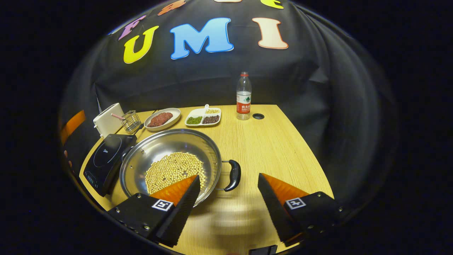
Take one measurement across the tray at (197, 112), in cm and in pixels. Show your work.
Actual span ≈ 16.5 cm
Edges: (187, 115), (221, 114)
Apparent span = √((221 − 187)² + (115 − 114)²) = 34 px
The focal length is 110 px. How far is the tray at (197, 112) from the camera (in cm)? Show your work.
Distance = focal length × actual span / apparent span = 110 × 16.5 / 34 = 53.4 cm
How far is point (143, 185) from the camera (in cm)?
20.0
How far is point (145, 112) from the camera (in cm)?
67.2
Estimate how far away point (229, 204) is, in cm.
19.6
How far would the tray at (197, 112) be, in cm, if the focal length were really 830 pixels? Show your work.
Distance = focal length × actual span / apparent span = 830 × 16.5 / 34 = 402.8 cm
